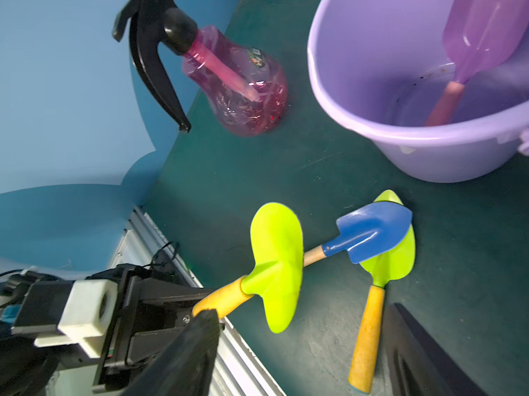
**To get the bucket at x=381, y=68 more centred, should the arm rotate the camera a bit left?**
No

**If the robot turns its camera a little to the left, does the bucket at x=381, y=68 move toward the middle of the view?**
No

